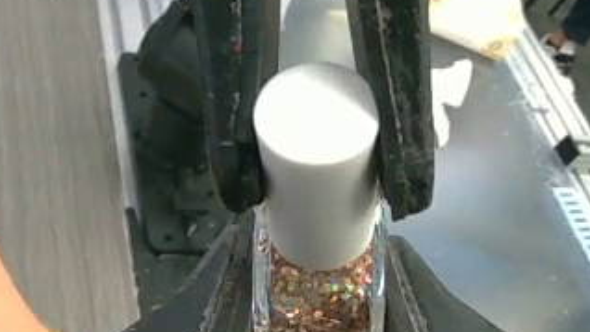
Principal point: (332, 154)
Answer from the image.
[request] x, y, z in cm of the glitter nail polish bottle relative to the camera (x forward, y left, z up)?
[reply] (10.3, 0.2, -1.4)
